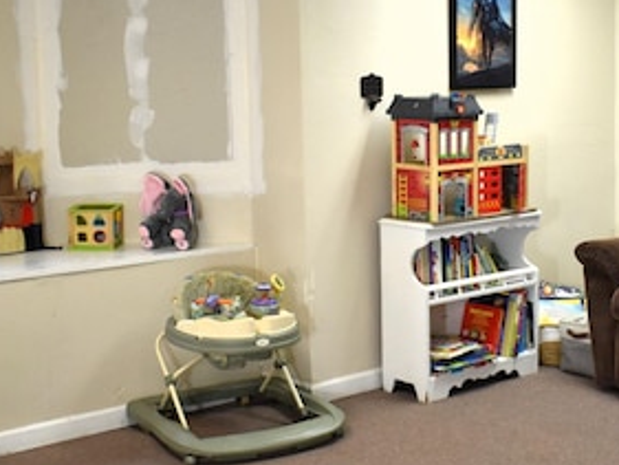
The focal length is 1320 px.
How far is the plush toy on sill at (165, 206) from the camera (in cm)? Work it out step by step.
Edge pixels: (160, 172), (160, 249)
True span ~ 32.8 cm
Span in pixels = 249 - 172 = 77 px
Distance from the camera = focal length * true span / span in pixels = 1320 * 32.8 / 77 = 562.3 cm
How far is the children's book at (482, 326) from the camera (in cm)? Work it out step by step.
Edge pixels: (490, 297), (490, 354)
True span ~ 25.7 cm
Span in pixels = 354 - 297 = 57 px
Distance from the camera = focal length * true span / span in pixels = 1320 * 25.7 / 57 = 595.2 cm
